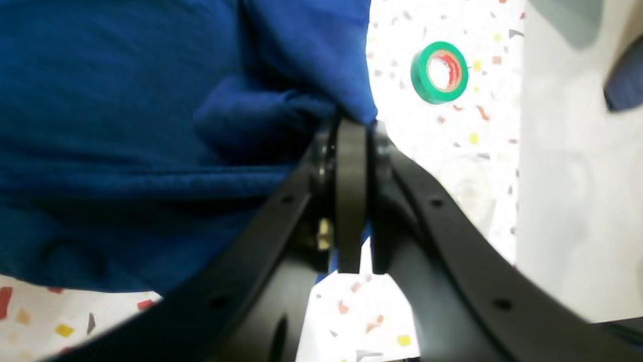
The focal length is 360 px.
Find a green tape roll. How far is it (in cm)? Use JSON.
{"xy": [440, 93], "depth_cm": 31.2}
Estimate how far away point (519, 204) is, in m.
0.363
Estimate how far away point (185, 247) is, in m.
0.233
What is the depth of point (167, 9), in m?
0.239
